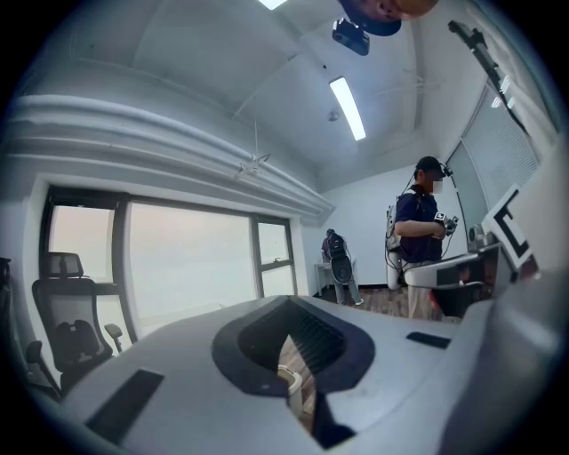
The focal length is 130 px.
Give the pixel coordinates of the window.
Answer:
(188,267)

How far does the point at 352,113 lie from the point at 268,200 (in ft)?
5.979

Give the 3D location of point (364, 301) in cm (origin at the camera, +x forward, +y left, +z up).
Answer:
(207.5, -142.4, -135.6)

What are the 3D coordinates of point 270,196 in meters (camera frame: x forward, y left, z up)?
(2.143, 0.258, 0.512)

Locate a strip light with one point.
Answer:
(347, 107)

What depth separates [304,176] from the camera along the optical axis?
121.02 inches

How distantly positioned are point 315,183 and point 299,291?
2740 millimetres

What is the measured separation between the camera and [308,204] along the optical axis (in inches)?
109.49

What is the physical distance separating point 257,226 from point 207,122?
1.647m

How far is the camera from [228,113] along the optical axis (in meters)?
1.543

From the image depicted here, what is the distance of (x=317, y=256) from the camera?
3.079 meters

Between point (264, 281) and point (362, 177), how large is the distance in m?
3.107

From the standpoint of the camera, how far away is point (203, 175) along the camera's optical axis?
1283 mm

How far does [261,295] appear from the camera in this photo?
1.895 m

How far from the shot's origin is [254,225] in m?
2.111

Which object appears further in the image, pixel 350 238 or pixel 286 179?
pixel 350 238

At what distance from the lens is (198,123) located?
116.9cm

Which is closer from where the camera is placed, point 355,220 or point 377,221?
point 377,221

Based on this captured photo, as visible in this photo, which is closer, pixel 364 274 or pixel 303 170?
pixel 364 274
